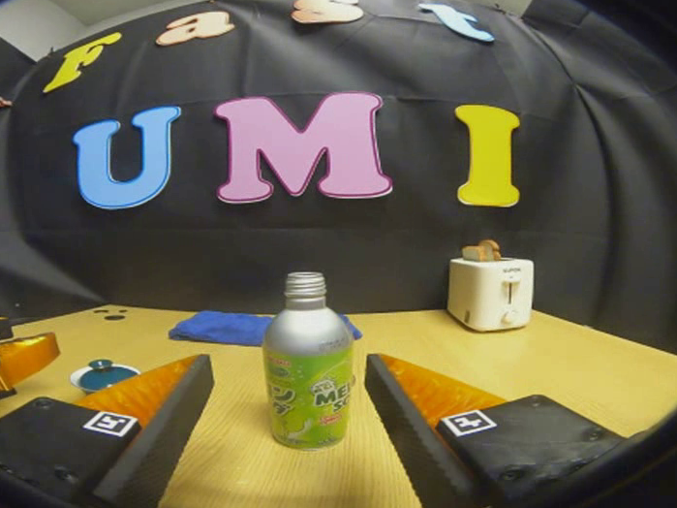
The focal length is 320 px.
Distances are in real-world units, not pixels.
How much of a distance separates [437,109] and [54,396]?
897mm

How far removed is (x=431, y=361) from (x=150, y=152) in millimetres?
719

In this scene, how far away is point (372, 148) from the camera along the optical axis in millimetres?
595

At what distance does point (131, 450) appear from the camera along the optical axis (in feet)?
0.180

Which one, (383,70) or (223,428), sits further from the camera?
(383,70)

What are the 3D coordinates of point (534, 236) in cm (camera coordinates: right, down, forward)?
(49.6, -4.6, 65.8)

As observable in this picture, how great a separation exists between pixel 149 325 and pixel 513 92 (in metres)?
1.074

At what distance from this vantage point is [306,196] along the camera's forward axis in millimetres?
613

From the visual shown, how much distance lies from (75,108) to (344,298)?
865 mm

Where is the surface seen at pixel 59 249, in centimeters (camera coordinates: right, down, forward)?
(-69.0, -0.8, 53.3)

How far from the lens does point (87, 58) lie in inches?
17.16

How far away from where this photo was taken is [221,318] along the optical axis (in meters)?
0.601

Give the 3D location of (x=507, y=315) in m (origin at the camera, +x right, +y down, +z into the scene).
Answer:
(0.325, 0.131, 0.512)

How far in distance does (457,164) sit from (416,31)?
1.309ft

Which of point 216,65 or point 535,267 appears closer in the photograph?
point 216,65

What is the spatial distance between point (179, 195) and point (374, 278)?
478mm

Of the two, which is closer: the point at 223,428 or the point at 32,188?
the point at 223,428

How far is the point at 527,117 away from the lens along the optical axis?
23.29 inches

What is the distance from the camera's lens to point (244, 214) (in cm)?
61.5

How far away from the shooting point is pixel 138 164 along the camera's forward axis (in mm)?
559

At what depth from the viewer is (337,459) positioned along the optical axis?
0.666ft
